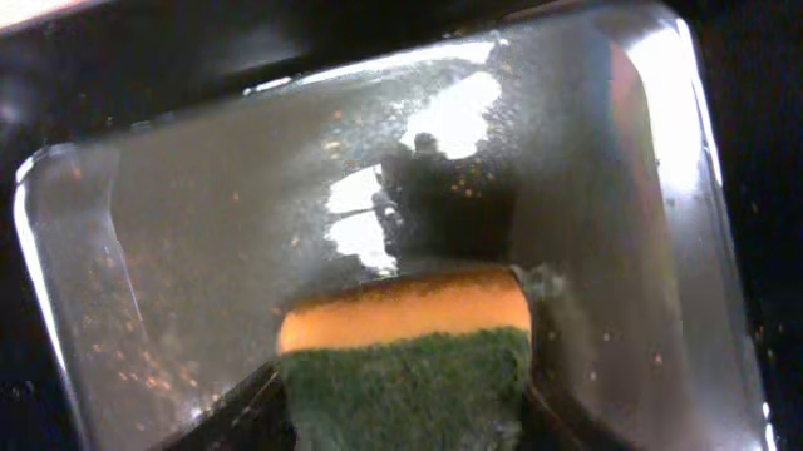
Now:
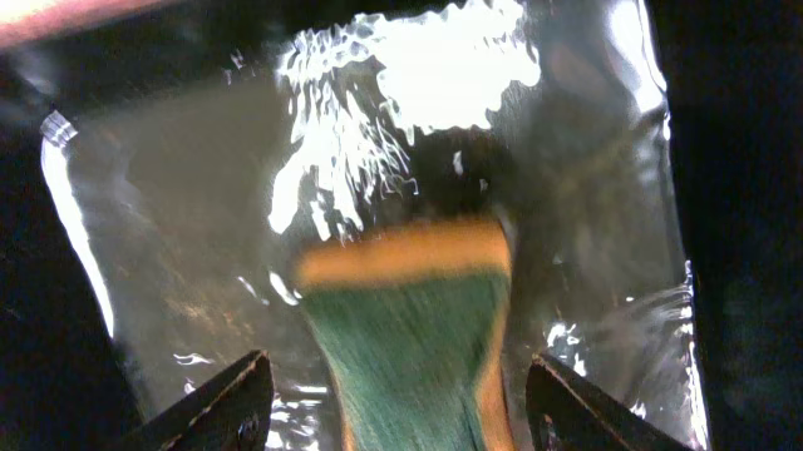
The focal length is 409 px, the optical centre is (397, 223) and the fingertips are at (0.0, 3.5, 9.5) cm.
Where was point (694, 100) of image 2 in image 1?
[751, 143]
